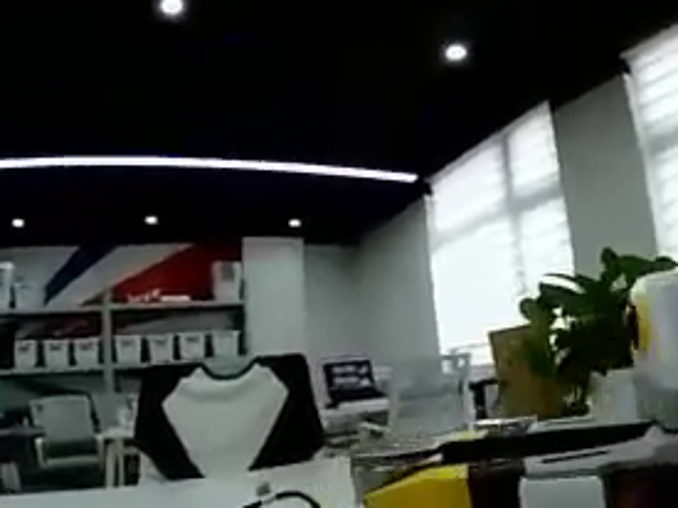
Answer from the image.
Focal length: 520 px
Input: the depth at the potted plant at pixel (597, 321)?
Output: Roughly 87.0 cm.
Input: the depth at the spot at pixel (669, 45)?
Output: Roughly 233.3 cm.
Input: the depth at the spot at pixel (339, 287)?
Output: Roughly 577.2 cm.
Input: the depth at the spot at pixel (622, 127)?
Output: Roughly 262.7 cm.
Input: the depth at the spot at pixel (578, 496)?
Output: Roughly 14.7 cm.
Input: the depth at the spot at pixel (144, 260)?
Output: Roughly 524.2 cm.
